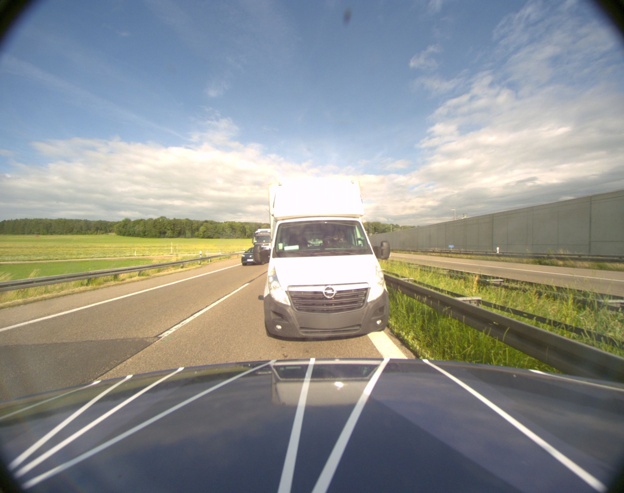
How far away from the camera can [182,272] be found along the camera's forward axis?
620 inches

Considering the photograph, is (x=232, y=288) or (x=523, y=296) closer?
(x=523, y=296)

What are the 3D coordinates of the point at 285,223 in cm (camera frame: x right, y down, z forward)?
(-55, -49, 429)

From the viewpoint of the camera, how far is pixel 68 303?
296 inches

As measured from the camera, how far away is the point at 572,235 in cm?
2056

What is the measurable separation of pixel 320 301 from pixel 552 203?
31366mm

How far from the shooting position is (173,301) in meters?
7.19

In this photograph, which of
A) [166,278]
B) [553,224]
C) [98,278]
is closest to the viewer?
[98,278]

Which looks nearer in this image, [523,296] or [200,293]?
[523,296]

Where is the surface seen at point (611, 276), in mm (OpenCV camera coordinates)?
(15482, 1427, 11372)

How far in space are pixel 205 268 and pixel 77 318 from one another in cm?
1405

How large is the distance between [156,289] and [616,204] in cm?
3267

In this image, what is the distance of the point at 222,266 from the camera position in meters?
19.8

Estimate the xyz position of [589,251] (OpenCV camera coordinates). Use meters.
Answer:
(24.43, 0.20, 19.39)

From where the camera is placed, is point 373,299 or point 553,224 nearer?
point 373,299

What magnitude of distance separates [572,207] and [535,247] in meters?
5.08

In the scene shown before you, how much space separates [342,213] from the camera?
4.32 metres

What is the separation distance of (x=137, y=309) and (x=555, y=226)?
3358 cm

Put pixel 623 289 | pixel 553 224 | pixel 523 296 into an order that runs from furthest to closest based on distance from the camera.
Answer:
1. pixel 553 224
2. pixel 623 289
3. pixel 523 296

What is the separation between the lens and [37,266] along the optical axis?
36.0m

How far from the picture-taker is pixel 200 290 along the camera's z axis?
9097 millimetres

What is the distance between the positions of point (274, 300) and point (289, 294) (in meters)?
0.34

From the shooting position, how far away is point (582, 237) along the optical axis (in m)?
19.8
